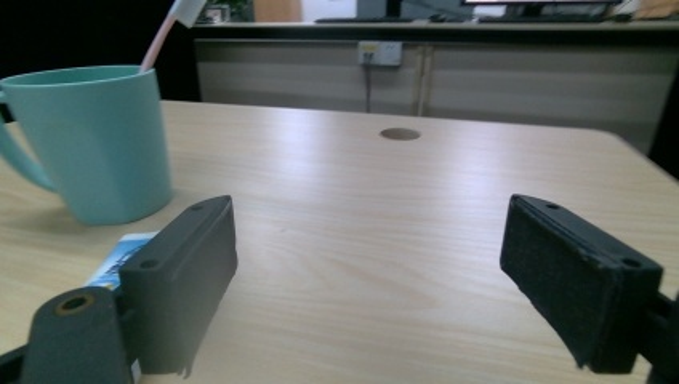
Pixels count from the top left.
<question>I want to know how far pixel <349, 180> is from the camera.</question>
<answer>The distance between the lens and pixel <349, 180> is 314 mm.</answer>
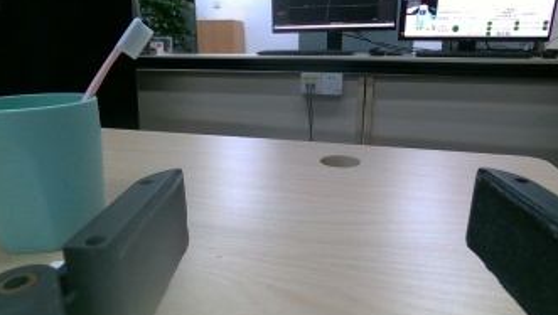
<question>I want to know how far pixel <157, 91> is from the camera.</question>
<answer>The distance between the lens and pixel <157, 91> is 1697 mm.</answer>
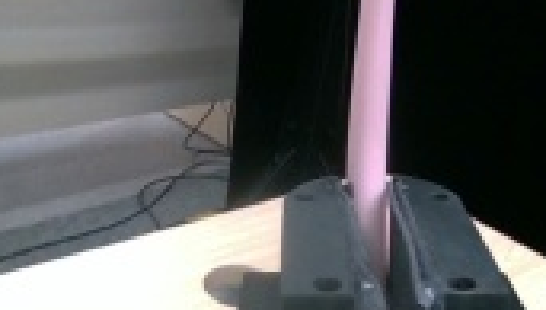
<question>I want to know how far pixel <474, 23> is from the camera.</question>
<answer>The distance between the lens and pixel <474, 23> is 1263 mm.</answer>
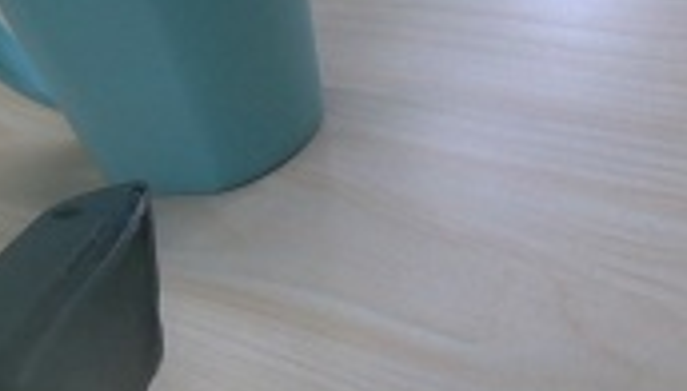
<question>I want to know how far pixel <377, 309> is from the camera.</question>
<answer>The distance between the lens and pixel <377, 309> is 192 mm.</answer>
